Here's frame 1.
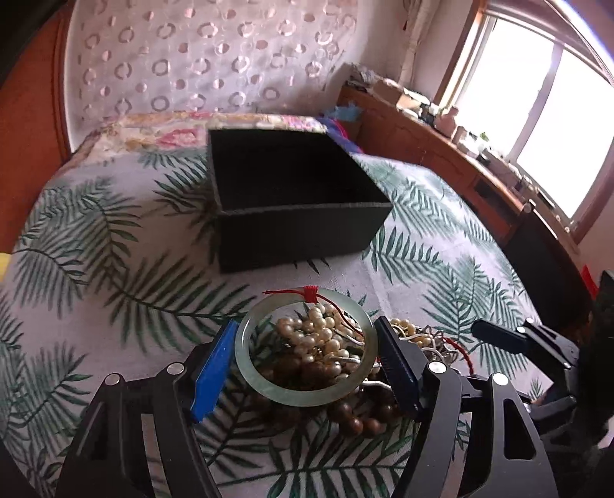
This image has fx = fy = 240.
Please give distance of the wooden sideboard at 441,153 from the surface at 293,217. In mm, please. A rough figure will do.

approx. 1450 mm

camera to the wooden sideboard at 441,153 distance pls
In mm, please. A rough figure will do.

approx. 1154 mm

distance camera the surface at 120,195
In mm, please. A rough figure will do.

approx. 180 mm

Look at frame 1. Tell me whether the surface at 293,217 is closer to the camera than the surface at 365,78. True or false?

true

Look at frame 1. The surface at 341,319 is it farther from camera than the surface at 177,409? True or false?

true

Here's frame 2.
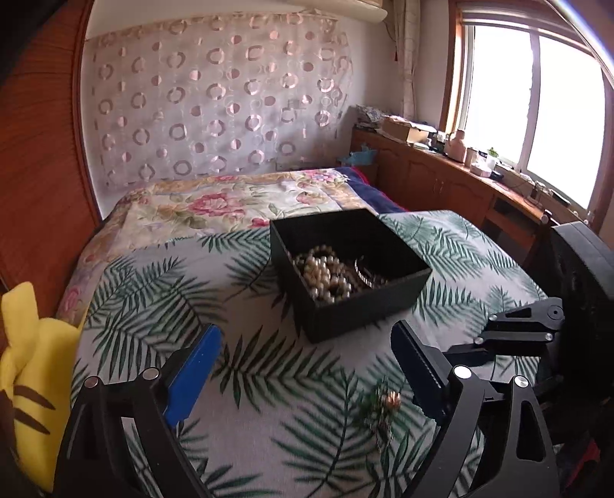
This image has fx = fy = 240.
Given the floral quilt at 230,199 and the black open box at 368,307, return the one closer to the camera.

the black open box

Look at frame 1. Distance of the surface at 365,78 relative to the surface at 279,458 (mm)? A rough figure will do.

approx. 2290 mm

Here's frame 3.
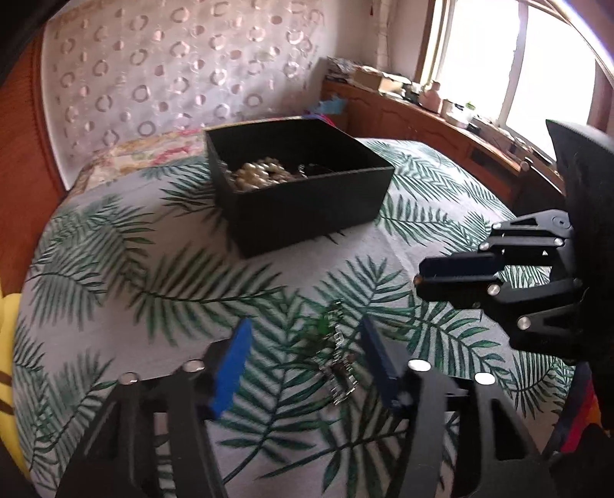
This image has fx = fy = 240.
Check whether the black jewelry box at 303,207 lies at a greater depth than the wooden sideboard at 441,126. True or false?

false

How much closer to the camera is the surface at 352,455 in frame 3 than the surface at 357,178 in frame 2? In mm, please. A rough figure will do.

1308 mm

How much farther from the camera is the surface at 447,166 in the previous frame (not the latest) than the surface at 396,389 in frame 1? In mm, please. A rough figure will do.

1155 mm

